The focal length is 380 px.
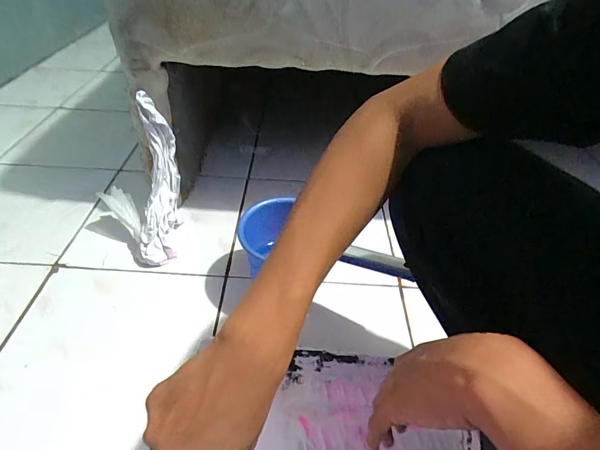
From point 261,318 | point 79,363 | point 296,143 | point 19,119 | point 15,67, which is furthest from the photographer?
point 15,67

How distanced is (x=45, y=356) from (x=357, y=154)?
51.6 centimetres

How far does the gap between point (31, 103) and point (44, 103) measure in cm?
3.2

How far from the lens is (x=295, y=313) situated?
26.7cm

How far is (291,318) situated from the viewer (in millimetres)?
266

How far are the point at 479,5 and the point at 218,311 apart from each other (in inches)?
22.60

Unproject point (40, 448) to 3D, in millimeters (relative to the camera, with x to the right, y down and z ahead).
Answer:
(-310, 267, 436)

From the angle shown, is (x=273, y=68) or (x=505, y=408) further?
(x=273, y=68)

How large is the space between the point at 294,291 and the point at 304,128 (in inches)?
20.39

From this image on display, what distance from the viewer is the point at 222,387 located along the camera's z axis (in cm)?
24.9

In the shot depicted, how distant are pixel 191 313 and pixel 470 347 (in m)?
0.467

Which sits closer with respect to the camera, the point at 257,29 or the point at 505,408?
the point at 505,408

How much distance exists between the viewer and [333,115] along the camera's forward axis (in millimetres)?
705

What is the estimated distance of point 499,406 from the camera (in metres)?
0.193

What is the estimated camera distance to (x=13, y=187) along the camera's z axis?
30.25 inches

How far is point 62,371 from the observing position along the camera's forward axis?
509 mm

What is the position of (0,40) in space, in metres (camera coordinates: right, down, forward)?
(-0.886, -0.546, 1.078)

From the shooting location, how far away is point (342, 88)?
2.076 ft

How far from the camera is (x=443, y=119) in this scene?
0.975 feet

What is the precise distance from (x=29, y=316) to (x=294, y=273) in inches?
20.04

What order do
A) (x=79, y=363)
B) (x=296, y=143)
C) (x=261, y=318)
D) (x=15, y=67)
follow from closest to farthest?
(x=261, y=318), (x=79, y=363), (x=296, y=143), (x=15, y=67)

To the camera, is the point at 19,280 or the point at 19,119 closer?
the point at 19,280

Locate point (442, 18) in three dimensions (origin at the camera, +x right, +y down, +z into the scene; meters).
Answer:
(0.197, -0.286, 0.528)
